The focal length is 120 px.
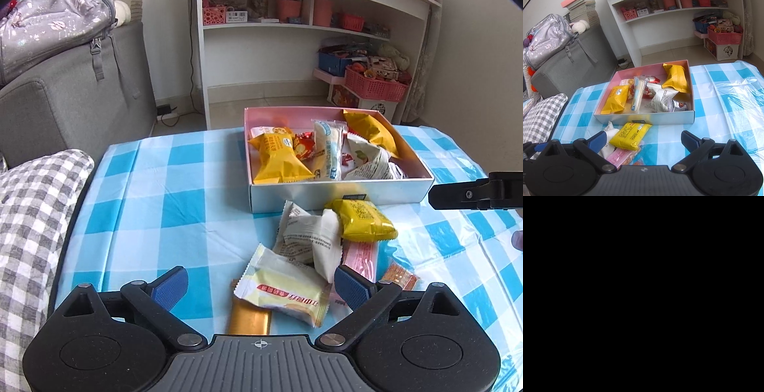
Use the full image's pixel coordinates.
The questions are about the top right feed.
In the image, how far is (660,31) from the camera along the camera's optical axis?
1117 millimetres

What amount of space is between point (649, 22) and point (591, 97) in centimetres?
99.5

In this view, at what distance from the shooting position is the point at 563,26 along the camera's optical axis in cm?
49.8

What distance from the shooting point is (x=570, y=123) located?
1.248ft

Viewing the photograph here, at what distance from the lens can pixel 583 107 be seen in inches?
16.50

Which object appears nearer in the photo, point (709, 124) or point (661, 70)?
point (709, 124)

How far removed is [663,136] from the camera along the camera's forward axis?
0.829 feet

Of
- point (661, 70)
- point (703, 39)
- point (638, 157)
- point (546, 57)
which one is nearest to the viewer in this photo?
point (638, 157)

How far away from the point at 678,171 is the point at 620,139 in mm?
187

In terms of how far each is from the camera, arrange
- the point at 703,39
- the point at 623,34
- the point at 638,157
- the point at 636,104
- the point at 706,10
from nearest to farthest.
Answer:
the point at 638,157
the point at 636,104
the point at 623,34
the point at 706,10
the point at 703,39

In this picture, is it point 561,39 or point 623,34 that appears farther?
point 623,34

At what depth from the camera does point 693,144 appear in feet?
0.320

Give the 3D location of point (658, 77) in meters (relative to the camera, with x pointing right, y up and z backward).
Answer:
(0.051, 0.071, -0.402)

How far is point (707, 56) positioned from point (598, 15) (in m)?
1.120

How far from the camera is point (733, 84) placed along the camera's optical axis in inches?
11.23

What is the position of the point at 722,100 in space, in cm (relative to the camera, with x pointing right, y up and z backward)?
(20.1, -0.4, -26.5)

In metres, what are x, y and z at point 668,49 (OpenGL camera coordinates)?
(0.269, 0.537, -1.238)

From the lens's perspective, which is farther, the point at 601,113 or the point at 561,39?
the point at 561,39

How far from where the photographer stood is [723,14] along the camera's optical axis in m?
0.720

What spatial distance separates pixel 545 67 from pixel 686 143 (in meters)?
0.625

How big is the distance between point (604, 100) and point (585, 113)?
10.4 centimetres

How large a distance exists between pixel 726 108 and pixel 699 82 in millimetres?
118

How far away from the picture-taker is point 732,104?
0.245 metres
